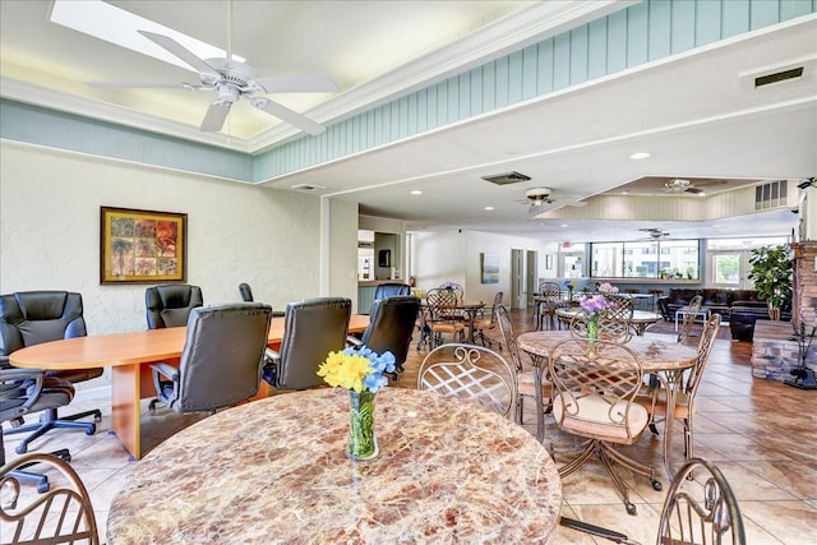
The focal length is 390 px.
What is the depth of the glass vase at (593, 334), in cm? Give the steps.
Edge pixels: (593, 314), (591, 358)
True size: about 32.0 cm
Apparent size = sqrt((593 - 591)^2 + (358 - 314)^2) = 44 px
Distance from the camera = focal length * true size / apparent size = 390 * 32.0 / 44 = 283.6 cm
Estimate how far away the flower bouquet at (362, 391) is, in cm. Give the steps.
Edge pixels: (358, 348), (357, 460)
True size: about 32.6 cm
Apparent size = sqrt((358 - 357)^2 + (460 - 348)^2) = 112 px
Distance from the camera = focal length * true size / apparent size = 390 * 32.6 / 112 = 113.5 cm
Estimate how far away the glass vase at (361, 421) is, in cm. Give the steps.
Edge pixels: (363, 391), (362, 461)
True size: about 20.3 cm
Apparent size = sqrt((363 - 362)^2 + (461 - 391)^2) = 70 px
Distance from the camera = focal length * true size / apparent size = 390 * 20.3 / 70 = 113.1 cm
